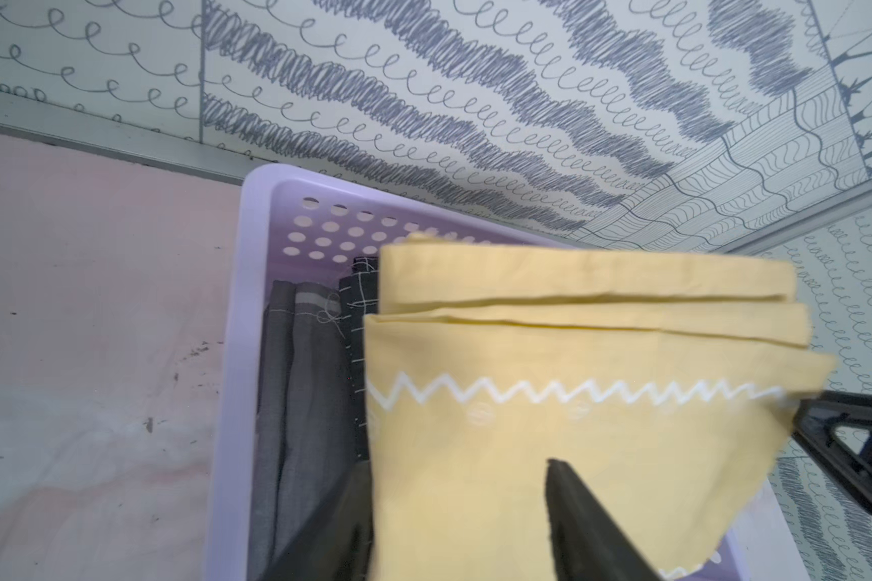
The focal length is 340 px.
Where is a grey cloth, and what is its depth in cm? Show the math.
Pixel: (321, 444)
Endpoints: (285, 418), (351, 424)
Apparent span = √((351 − 285)² + (424 − 418)²) = 66 px
True span ≈ 3.2 cm
Depth = focal length × true span ÷ apparent span = 340 × 3.2 ÷ 66 = 16.5 cm
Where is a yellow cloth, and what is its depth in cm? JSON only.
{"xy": [630, 364], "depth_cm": 14.0}
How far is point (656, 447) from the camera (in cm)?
15.9
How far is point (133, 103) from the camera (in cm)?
19.9
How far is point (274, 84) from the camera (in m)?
0.205
